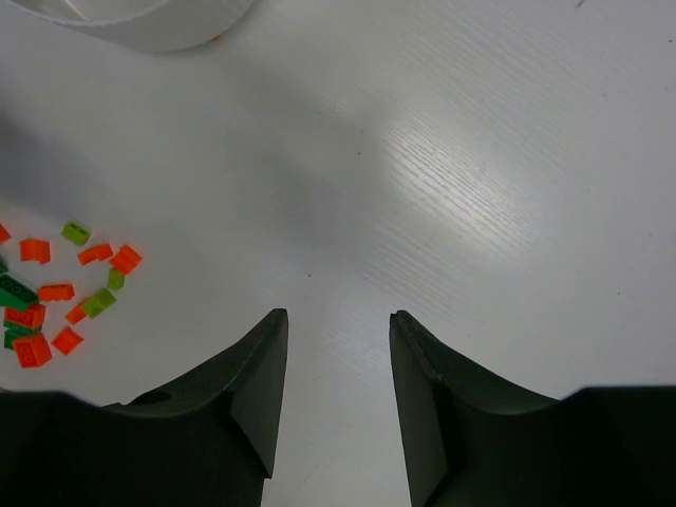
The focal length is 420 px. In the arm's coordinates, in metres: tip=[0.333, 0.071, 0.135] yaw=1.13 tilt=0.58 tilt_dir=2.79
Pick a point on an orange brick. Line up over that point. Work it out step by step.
Orange brick: at (32, 349)
Going straight down, the gripper lands at: (352, 231)
Offset right in the image ≈ -0.251 m
Offset up in the image ≈ -0.094 m
Image right, in the arm's axes = (cos(yaw), sin(yaw)) = (cos(1.13), sin(1.13)) = (0.427, 0.904)
Image up, in the arm's axes = (-sin(yaw), cos(yaw)) = (-0.904, 0.427)
Move = offset right · image right + offset up · image up = -0.251 · (0.427, 0.904) + (-0.094) · (-0.904, 0.427) = (-0.022, -0.267) m
Goal = tip + move = (0.333, 0.071) + (-0.022, -0.267) = (0.311, -0.196) m
Length of the move = √((-0.022)² + (-0.267)²) = 0.268 m
Already lined up (within 0.02 m)? 0.268 ≥ 0.02, so no
